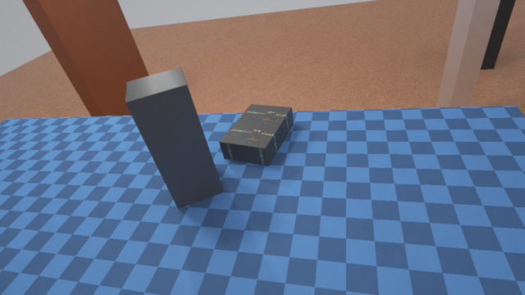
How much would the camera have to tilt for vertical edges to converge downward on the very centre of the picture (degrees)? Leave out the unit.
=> 53
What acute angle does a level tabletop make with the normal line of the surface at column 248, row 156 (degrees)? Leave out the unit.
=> 0
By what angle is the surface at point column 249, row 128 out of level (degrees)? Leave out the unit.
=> 0
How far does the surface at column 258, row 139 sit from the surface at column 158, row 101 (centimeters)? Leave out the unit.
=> 21.8
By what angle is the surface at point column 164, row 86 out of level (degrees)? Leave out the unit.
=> 1
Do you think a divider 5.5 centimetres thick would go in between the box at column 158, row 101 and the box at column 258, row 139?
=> no
